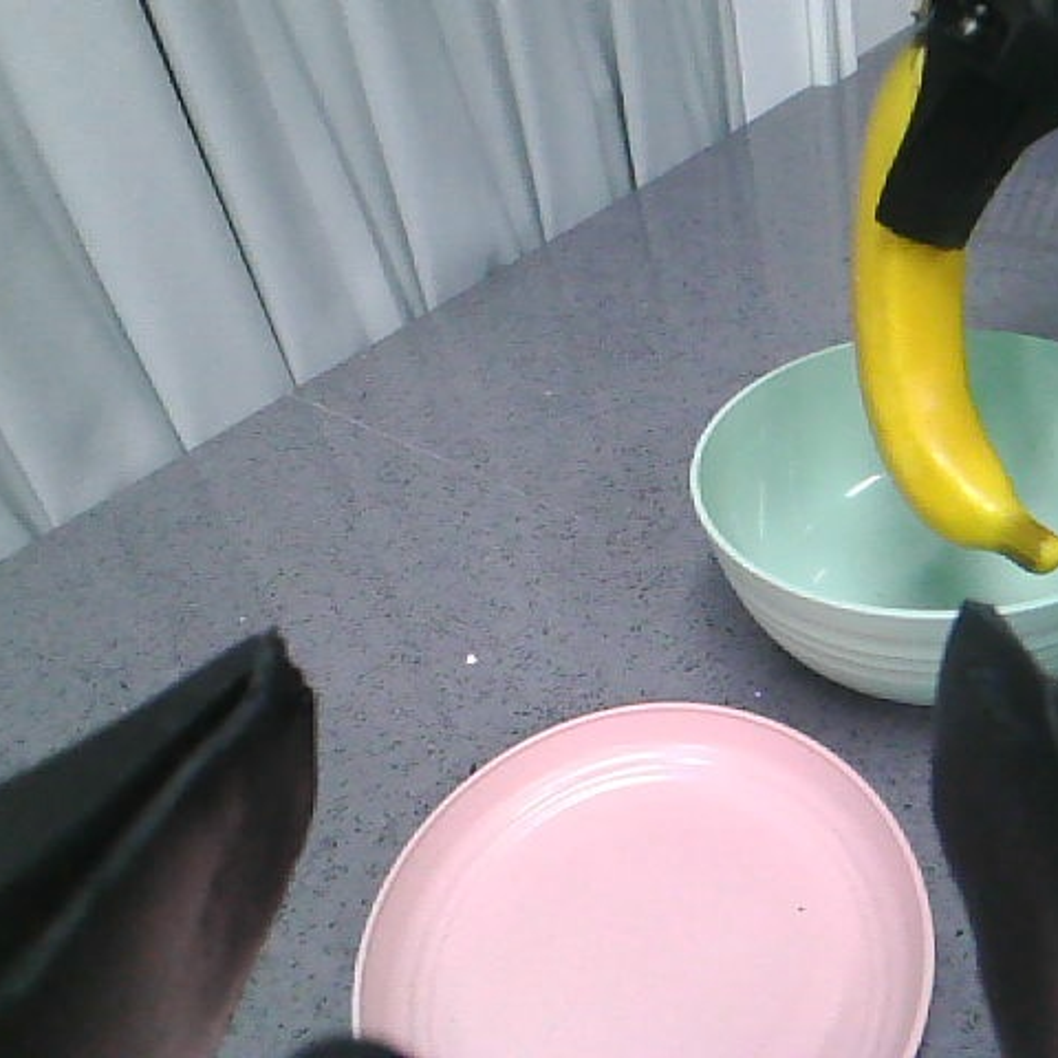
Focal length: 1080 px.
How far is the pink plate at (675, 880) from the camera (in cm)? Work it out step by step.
Actual span ≈ 19.2 cm
Opposite edges: (386, 880), (920, 880)
Span in the image = 920 - 386 = 534 px
Distance = focal length · actual span / span in the image = 1080 · 19.2 / 534 = 38.8 cm
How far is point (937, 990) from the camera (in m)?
0.361
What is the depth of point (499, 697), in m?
0.509
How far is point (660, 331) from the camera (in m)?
0.779
